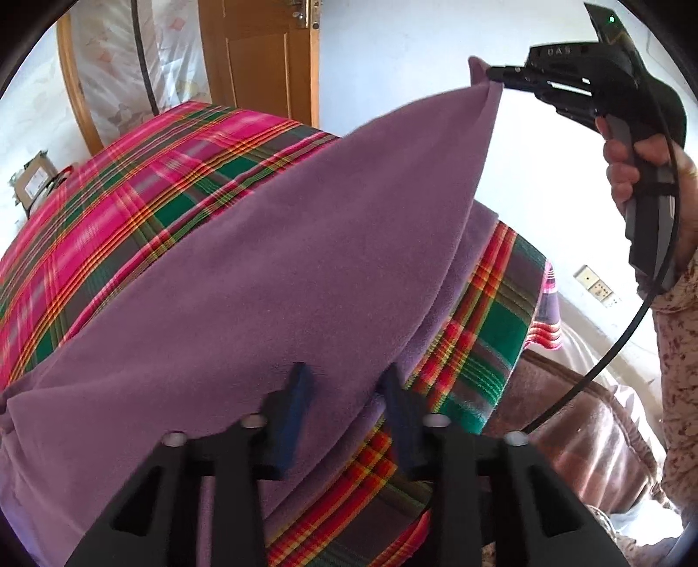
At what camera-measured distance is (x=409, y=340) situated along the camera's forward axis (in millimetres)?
137

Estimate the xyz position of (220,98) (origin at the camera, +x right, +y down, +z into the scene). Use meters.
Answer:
(-0.800, -1.252, 1.191)

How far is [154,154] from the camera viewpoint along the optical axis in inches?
10.34

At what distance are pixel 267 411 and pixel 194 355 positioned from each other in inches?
2.53

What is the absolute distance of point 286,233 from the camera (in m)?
0.160

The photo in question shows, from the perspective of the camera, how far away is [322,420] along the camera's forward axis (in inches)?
4.49

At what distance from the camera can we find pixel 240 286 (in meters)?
0.141

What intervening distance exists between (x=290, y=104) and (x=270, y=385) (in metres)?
1.146

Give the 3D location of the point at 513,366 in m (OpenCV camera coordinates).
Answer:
(0.110, 0.045, 0.150)

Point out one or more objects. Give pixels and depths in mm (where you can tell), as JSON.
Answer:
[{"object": "purple fleece cloth", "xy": [282, 262], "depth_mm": 148}, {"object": "brown blanket", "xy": [590, 428]}]

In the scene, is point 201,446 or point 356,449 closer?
point 201,446

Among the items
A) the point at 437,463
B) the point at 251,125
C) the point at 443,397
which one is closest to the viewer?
the point at 437,463

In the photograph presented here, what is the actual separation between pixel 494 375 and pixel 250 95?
1472mm

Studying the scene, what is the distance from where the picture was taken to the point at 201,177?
8.72 inches

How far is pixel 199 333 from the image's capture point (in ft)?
0.415

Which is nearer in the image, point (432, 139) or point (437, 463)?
point (437, 463)

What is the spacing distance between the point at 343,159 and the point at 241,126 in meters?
0.223

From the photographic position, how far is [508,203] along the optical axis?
0.859 m
